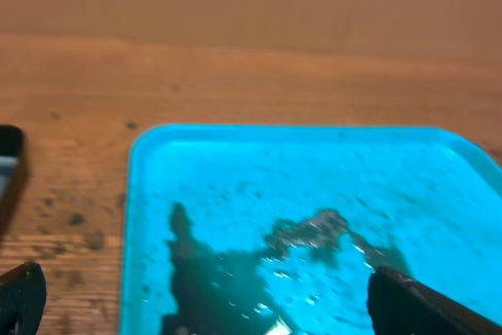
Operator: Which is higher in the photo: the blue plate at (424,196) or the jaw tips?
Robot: The blue plate at (424,196).
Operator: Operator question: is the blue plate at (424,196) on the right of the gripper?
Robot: Yes
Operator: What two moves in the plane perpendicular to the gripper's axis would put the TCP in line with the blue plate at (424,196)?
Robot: 22.8 centimeters right / 11.2 centimeters down.
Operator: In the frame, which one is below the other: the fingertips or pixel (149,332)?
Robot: Pixel (149,332).
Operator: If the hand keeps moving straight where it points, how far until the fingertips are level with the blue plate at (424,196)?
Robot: 22.6 centimeters forward.
